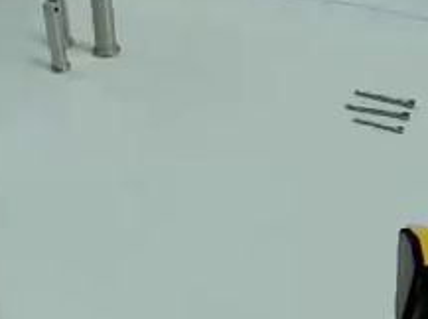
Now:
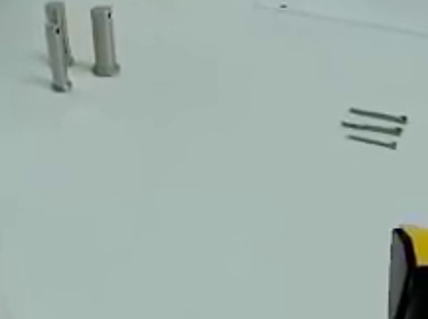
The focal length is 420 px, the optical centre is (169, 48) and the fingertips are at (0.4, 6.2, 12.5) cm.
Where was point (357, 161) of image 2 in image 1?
[362, 147]
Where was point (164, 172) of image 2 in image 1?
[163, 155]
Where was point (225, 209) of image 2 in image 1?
[225, 194]
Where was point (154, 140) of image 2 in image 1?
[154, 122]
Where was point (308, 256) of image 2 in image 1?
[310, 244]
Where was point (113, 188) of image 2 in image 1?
[110, 171]
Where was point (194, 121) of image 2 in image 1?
[195, 102]
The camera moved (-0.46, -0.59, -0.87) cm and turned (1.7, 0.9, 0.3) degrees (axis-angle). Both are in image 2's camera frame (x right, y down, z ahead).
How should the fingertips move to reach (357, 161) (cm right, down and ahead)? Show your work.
Same point in image 1: (362, 147)
Lens distortion: too large to triangulate
Depth ≈ 26.7 cm
Right of the camera ≈ 13.3 cm
Down from the camera ≈ 8.0 cm
Offset = (right, down, depth) - fingertips = (13.3, 8.0, 26.7) - (0.4, 6.2, 12.5) = (12.9, 1.8, 14.2) cm
Between the fingers? no
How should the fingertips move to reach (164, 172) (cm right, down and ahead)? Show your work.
Same point in image 1: (163, 155)
Lens distortion: small
Without the rotation = (163, 155) rotated by (-1.7, -0.9, -0.3) degrees = (157, 168)
Shift in x = 157 - 164 = -7 px, too small to triangulate
Depth ≈ 26.9 cm
Right of the camera ≈ -0.3 cm
Down from the camera ≈ 8.2 cm
Offset = (right, down, depth) - fingertips = (-0.3, 8.2, 26.9) - (0.4, 6.2, 12.5) = (-0.7, 2.0, 14.4) cm
Between the fingers? no
